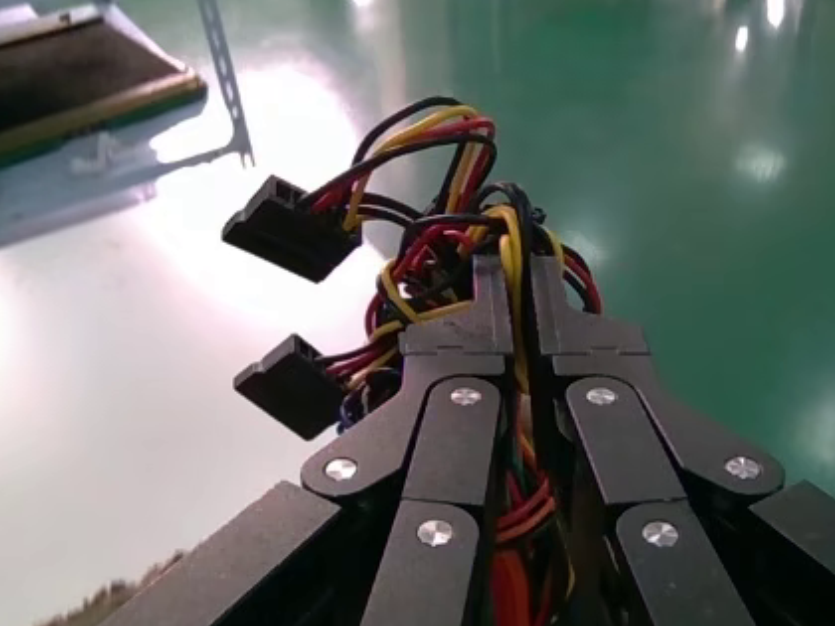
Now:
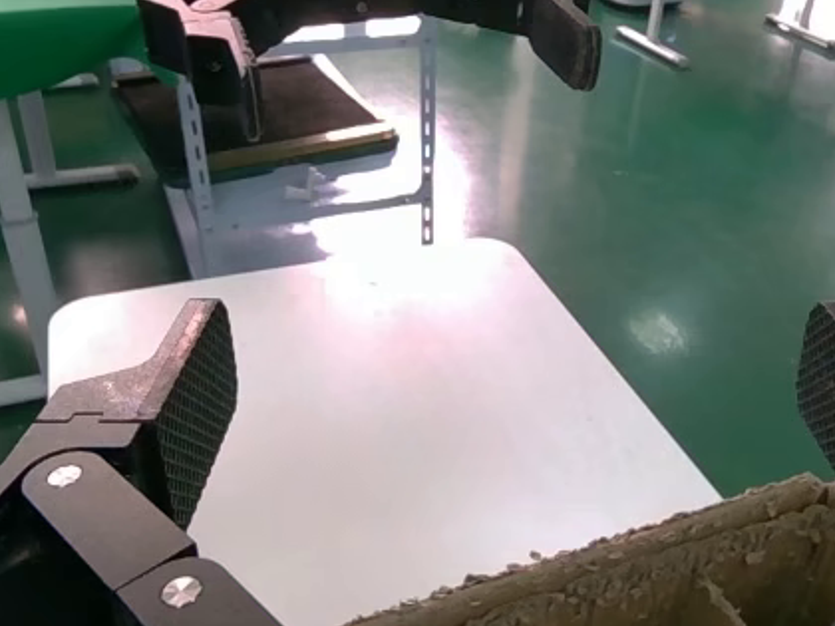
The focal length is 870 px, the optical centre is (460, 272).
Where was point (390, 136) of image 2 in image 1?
[195, 84]
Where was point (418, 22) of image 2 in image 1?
out of view
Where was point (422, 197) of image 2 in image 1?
[238, 145]
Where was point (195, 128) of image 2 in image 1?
out of view
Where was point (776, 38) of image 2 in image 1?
out of view
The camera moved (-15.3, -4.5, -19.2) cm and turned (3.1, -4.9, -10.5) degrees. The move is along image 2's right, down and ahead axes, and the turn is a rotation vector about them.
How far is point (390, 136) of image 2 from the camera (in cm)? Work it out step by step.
Same point in image 1: (195, 84)
Lens distortion: small
Without the rotation = (195, 84) rotated by (-3.1, 4.9, 10.5) degrees = (309, 99)
Disparity in x = 309 - 390 = -81 px
Pixels from centre = 309 - 460 = -151 px
Depth = (focal length × move right - pixels from centre × move ahead) / disparity = (870 × (-15.3) - (-151) × (-19.2)) / (-81) = (-13311 - 2899.2) / (-81) = -16210.2 / (-81) = 200.1 cm
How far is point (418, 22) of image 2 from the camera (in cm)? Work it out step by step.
Same point in image 1: out of view, so can't triangulate
Estimated depth ≈ 168.2 cm
